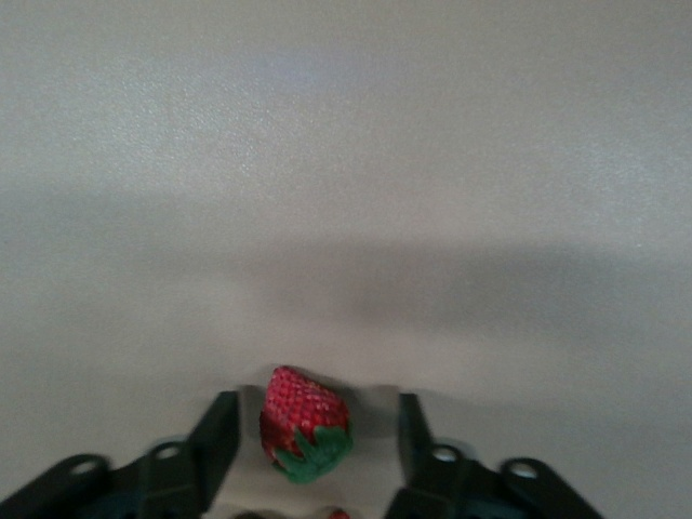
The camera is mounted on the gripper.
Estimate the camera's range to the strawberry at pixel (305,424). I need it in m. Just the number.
0.131
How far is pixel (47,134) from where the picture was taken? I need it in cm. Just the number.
14.7
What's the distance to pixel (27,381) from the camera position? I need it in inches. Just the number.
6.3
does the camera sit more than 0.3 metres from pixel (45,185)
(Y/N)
N
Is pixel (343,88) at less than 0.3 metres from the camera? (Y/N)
Y
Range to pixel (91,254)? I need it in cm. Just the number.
15.3
